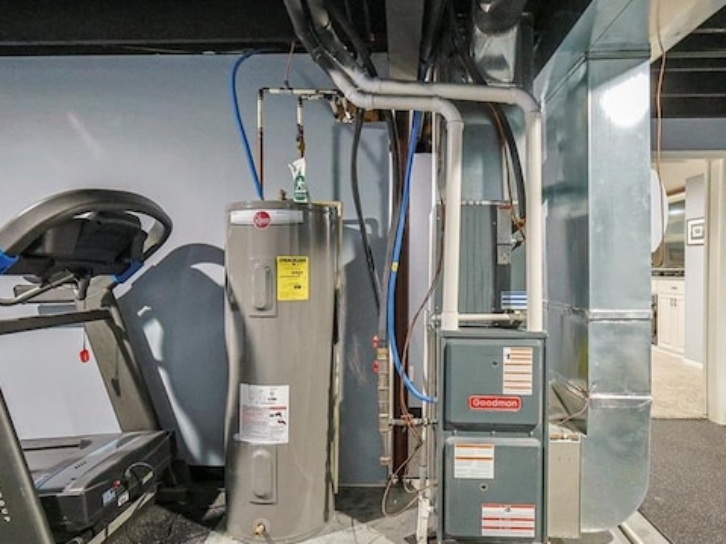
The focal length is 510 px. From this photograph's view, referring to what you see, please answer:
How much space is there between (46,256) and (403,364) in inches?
57.9

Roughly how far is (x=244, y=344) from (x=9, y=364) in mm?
1469

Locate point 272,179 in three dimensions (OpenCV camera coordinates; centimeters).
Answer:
(-45, -46, 254)

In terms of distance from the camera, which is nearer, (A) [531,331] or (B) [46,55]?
(A) [531,331]

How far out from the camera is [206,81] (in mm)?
2592

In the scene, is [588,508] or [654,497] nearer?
[588,508]

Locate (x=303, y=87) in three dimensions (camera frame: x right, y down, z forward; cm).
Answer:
(-29, -92, 257)

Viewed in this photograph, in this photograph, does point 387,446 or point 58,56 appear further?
point 58,56

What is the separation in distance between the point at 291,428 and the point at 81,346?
1321 millimetres

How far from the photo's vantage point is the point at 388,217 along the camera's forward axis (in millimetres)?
2521

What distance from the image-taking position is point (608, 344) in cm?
186

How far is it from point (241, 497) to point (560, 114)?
210cm

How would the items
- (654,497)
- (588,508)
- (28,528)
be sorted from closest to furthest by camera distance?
(28,528), (588,508), (654,497)

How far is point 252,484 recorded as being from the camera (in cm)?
202

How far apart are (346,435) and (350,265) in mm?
839

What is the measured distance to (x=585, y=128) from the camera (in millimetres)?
1908

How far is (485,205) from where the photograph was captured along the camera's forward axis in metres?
1.95

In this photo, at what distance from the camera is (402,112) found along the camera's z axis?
7.85 ft

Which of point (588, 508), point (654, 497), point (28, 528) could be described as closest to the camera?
point (28, 528)

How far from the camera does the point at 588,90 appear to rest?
1894 mm

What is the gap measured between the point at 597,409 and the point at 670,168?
398 cm

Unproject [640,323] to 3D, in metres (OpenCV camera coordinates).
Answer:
(1.03, 0.19, 1.86)

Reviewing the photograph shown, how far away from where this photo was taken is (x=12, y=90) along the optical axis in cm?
266
